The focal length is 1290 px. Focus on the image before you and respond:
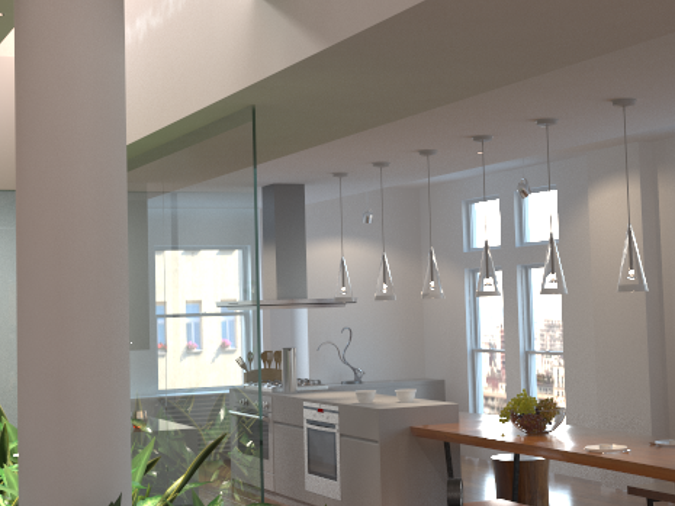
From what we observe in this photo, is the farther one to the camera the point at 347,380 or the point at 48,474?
the point at 347,380

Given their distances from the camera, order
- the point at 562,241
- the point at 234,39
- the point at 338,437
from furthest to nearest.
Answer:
1. the point at 562,241
2. the point at 338,437
3. the point at 234,39

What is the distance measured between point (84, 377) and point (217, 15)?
1596mm

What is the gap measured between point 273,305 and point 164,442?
4370 millimetres

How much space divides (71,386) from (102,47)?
0.99 m

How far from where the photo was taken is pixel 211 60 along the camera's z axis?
476 cm

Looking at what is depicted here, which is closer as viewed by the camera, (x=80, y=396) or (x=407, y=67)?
(x=80, y=396)

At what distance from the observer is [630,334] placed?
1000 centimetres

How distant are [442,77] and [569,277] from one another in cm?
689

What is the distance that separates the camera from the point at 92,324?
147 inches

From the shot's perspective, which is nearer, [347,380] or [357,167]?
[357,167]

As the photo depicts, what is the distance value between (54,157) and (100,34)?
1.29ft

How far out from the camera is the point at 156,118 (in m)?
5.43

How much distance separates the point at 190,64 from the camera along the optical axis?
4.98 metres

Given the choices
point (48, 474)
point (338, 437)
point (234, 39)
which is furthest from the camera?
point (338, 437)

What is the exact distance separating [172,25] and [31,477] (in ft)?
7.14

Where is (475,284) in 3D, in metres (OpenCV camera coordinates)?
(1.36, 0.31, 12.64)

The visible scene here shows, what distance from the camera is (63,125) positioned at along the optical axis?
373 centimetres

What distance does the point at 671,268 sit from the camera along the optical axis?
31.9ft

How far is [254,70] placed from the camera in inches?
171

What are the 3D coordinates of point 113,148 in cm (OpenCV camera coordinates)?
(-66, -31, 381)

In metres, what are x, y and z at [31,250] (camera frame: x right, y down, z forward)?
(-0.88, -0.01, 3.74)

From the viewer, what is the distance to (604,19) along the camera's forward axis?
3.48 m
